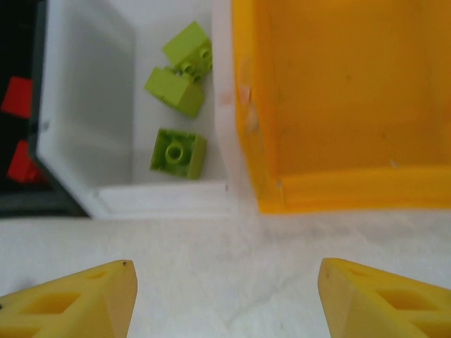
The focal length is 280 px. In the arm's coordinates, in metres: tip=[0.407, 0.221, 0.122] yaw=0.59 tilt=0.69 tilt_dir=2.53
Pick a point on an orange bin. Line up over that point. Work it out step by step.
Orange bin: at (338, 91)
Spot straight below the gripper: (269, 246)
Gap right in the image: about 0.052 m
Gap up in the image: about 0.103 m
Image right, in the arm's axes = (cos(yaw), sin(yaw)) = (cos(0.59), sin(0.59)) = (0.831, 0.556)
Image up, in the arm's axes = (-sin(yaw), cos(yaw)) = (-0.556, 0.831)
Move = gap right * image right + gap up * image up = 0.052 * (0.831, 0.556) + 0.103 * (-0.556, 0.831) = (-0.014, 0.115) m
Target = tip + move = (0.407, 0.221) + (-0.014, 0.115) = (0.393, 0.336) m
Length of the move = sqrt((-0.014)^2 + 0.115^2) = 0.116 m
Lined up before moving (within 0.02 m)? 0.116 >= 0.02, so no
